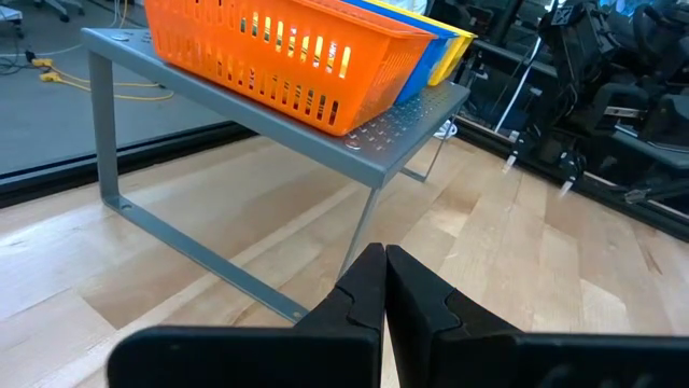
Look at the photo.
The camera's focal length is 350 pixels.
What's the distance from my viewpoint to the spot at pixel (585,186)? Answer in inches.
24.9 inches.
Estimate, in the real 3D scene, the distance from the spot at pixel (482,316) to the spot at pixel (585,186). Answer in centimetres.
70.4 centimetres.
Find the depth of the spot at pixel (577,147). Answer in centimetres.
65.7 centimetres.
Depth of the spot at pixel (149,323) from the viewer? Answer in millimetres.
222 millimetres.
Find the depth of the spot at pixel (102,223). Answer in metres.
0.281 metres.
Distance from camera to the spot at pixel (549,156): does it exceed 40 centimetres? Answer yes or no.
Yes.
